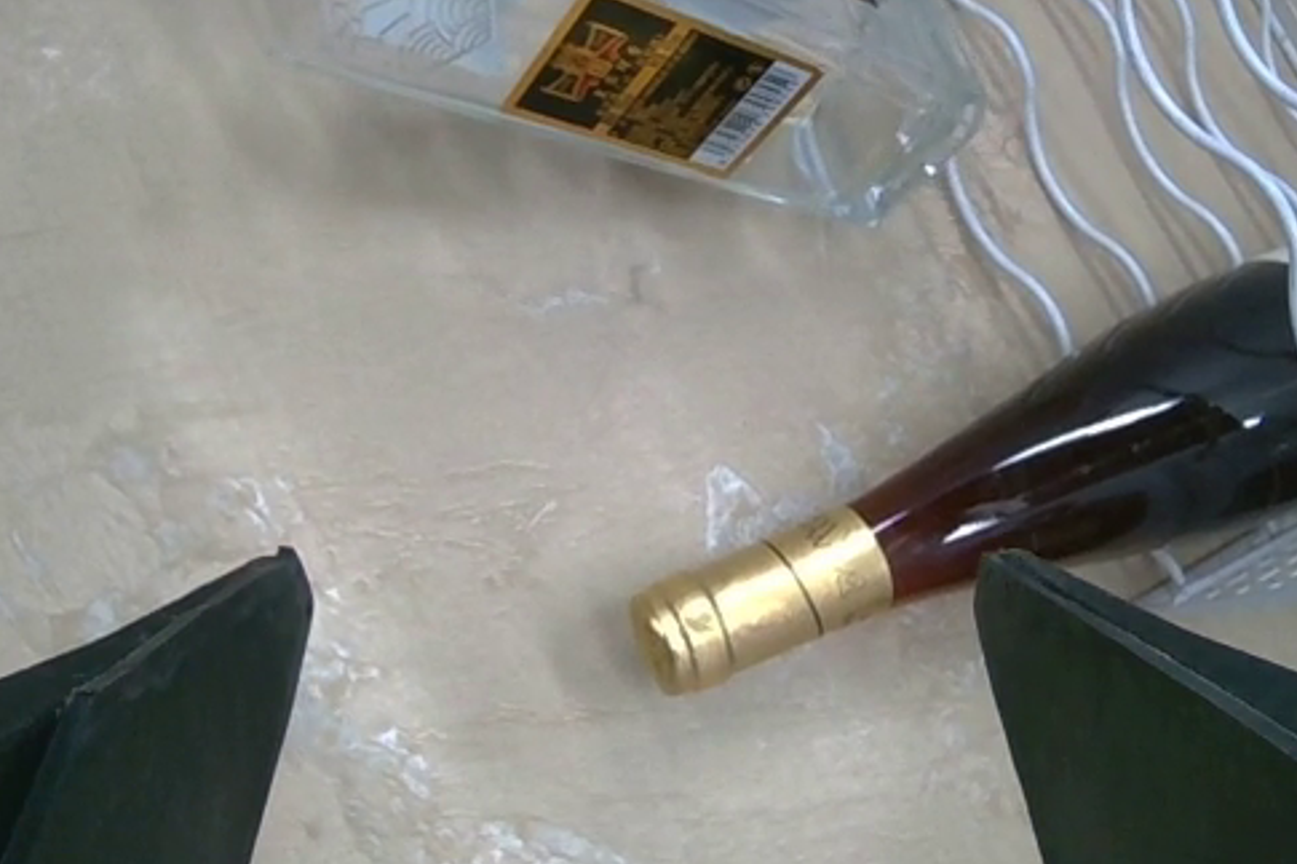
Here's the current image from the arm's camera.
A horizontal scan of the image sees the gold foil cap at (x=800, y=584) before the dark bottle at (x=1169, y=434). At which edge, left or right, does the scan finish?
a) left
b) right
b
If you sort the dark bottle at (x=1169, y=434) and the gold foil cap at (x=800, y=584) by x ascending, which is at index 0, the gold foil cap at (x=800, y=584) or the dark bottle at (x=1169, y=434)?
a) the dark bottle
b) the gold foil cap
b
